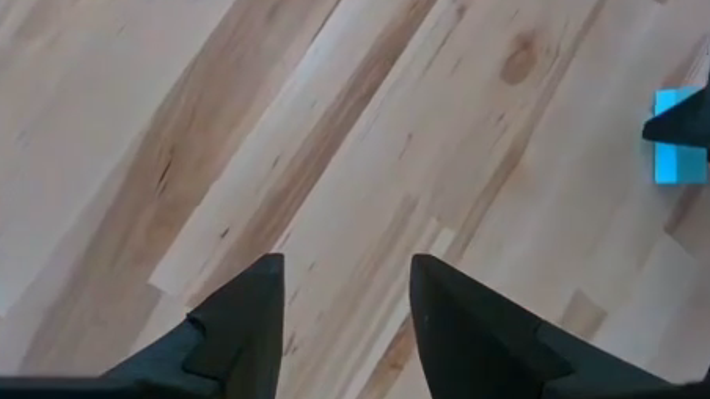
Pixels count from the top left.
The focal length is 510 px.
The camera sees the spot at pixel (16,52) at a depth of 0.212 meters.
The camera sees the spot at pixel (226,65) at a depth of 0.246 meters.
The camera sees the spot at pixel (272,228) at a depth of 0.259 meters.
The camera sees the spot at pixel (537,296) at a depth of 0.323 meters.
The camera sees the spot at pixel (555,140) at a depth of 0.321 meters.
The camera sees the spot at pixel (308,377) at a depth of 0.272 meters.
